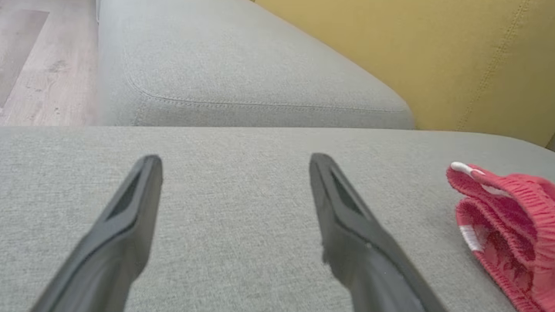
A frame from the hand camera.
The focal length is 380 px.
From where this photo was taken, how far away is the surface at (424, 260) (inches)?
10.5 in
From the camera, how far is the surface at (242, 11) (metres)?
1.050 m
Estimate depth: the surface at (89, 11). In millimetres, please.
2011 mm
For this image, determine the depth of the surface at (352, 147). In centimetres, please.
41.4 cm
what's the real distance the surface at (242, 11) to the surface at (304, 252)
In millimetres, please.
942 mm
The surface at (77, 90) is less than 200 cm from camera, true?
Yes
